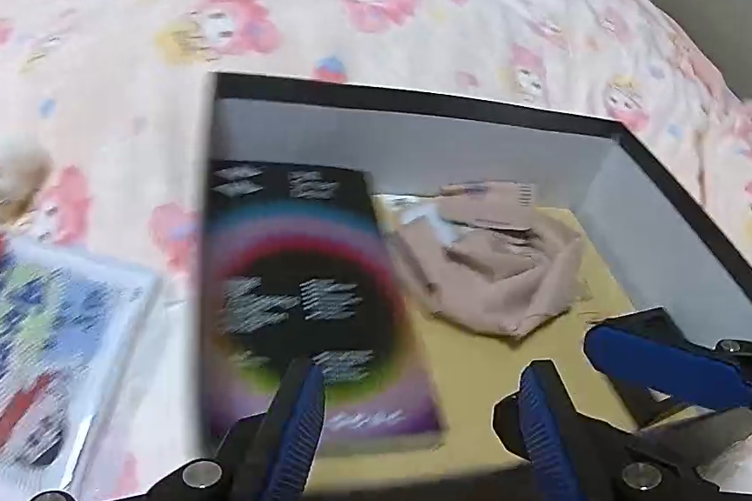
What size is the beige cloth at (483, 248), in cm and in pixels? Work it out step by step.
Physical size ≈ 11.4 cm
Edges: (441, 190), (540, 325)
Apparent size = √((540 - 441)² + (325 - 190)²) = 167 px
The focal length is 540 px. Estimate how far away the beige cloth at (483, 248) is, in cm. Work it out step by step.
Distance from the camera = focal length × physical size / apparent size = 540 × 11.4 / 167 = 36.9 cm
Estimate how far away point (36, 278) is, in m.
0.285
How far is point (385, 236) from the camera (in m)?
0.316
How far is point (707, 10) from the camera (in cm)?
89.0
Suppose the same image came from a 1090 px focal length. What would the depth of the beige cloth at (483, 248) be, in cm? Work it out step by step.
Distance from the camera = focal length × physical size / apparent size = 1090 × 11.4 / 167 = 74.4 cm
